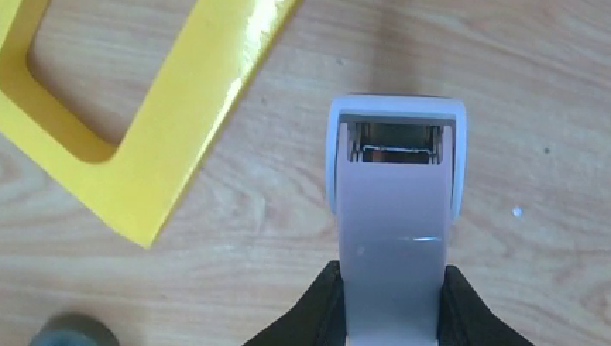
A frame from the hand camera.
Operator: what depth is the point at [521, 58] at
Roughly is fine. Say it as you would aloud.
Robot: Six inches.
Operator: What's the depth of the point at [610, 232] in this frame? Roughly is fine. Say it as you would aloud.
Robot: Seven inches.
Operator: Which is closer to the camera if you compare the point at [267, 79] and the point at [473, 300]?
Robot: The point at [473, 300].
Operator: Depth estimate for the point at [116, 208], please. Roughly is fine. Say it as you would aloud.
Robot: Seven inches.
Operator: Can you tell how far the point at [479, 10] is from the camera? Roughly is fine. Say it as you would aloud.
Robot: Six inches.
